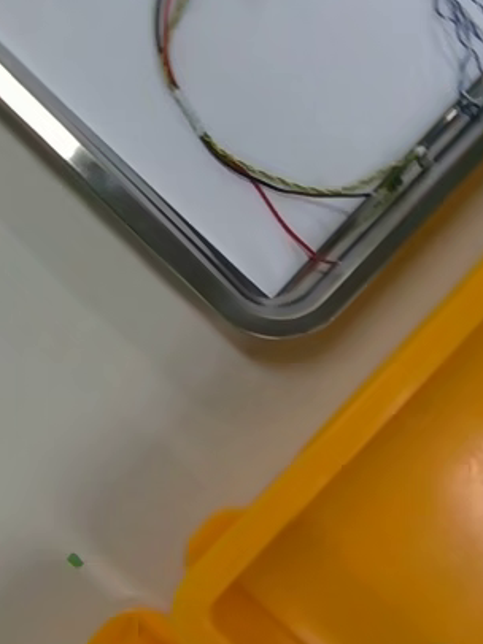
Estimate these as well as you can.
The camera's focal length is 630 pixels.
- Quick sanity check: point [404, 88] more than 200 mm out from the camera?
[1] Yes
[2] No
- [1] Yes
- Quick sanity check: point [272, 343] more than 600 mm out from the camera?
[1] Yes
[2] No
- [2] No
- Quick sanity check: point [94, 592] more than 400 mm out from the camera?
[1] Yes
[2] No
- [2] No
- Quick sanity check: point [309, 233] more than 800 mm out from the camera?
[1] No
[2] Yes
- [1] No
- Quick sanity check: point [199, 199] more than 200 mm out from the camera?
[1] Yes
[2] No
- [1] Yes
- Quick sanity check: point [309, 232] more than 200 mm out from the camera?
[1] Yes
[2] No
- [1] Yes
